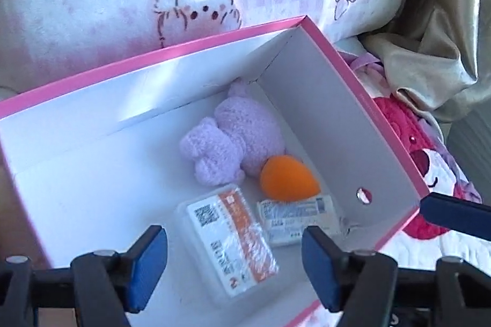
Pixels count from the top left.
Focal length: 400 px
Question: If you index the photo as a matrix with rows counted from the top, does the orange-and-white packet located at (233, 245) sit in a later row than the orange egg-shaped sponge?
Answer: Yes.

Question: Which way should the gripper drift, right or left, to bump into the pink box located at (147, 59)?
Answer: Left.

